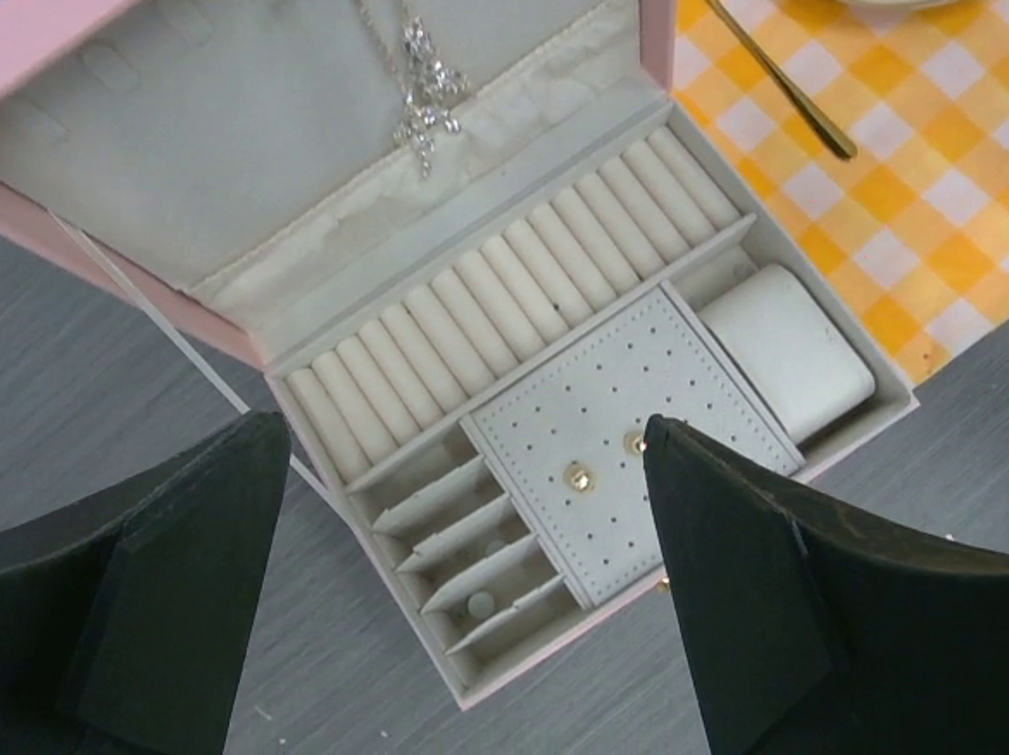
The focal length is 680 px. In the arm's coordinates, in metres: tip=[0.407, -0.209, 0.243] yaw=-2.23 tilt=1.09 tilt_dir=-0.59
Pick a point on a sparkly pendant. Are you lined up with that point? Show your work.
Sparkly pendant: pixel (419, 93)
Spot straight below the gripper: (513, 456)
Offset right in the picture ~ -0.026 m
Offset up in the picture ~ 0.129 m
Picture right, in the arm's axes = (cos(yaw), sin(yaw)) = (cos(-2.23), sin(-2.23)) = (-0.612, -0.790)
Picture up, in the arm's axes = (-sin(yaw), cos(yaw)) = (0.790, -0.612)
Move = offset right * picture right + offset up * picture up = -0.026 * (-0.612, -0.790) + 0.129 * (0.790, -0.612) = (0.118, -0.058) m
Target = tip + move = (0.407, -0.209) + (0.118, -0.058) = (0.525, -0.267) m
Distance to move = sqrt(0.118**2 + (-0.058)**2) = 0.131 m
Lined up (within 0.02 m)? 0.131 >= 0.02, so no
